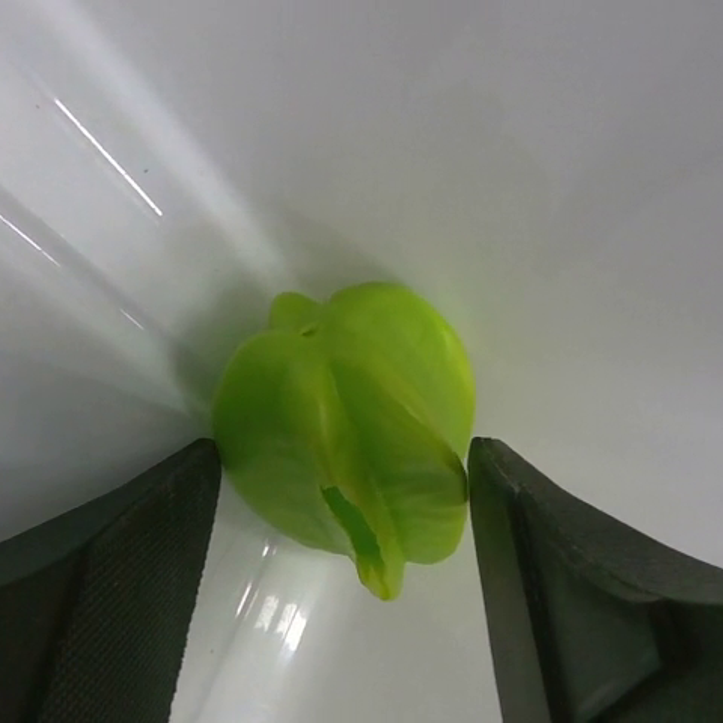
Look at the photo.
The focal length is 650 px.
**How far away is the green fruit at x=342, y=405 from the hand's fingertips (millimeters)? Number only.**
24

